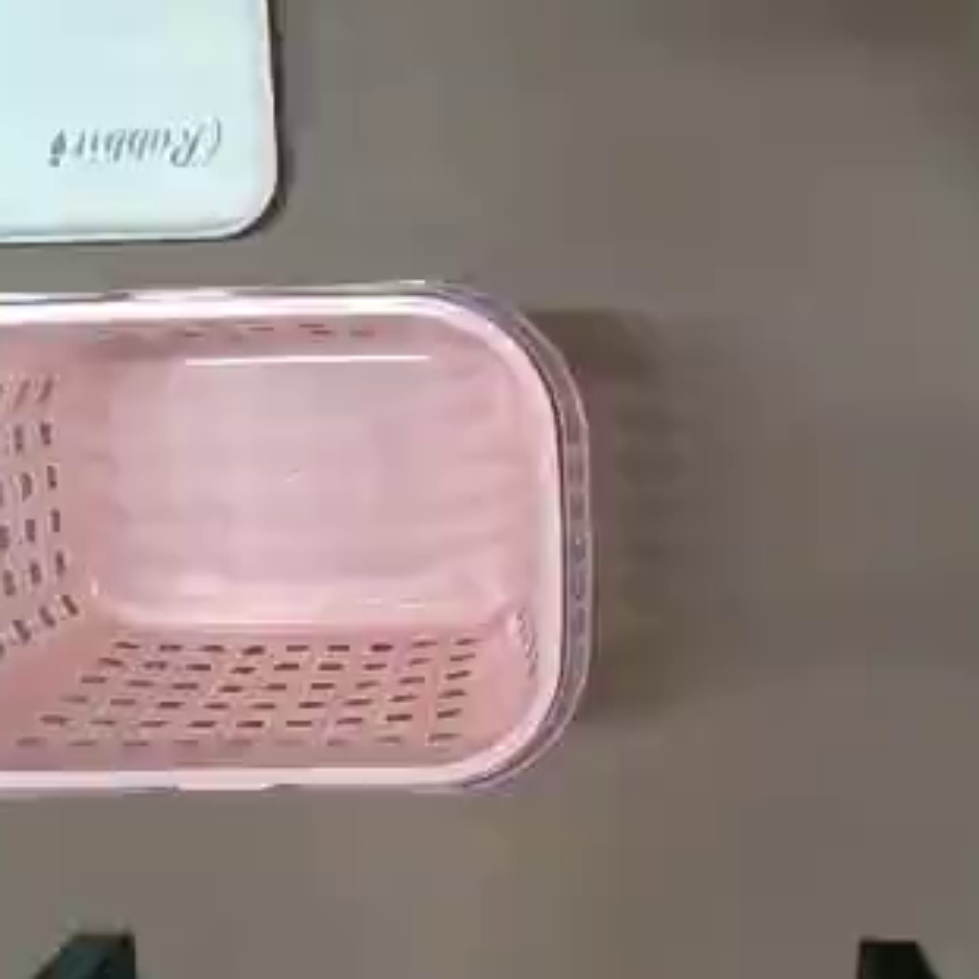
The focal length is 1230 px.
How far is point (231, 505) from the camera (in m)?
0.64
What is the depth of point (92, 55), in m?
0.59
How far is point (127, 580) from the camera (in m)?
0.65
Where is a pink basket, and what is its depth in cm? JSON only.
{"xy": [190, 543], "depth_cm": 64.3}
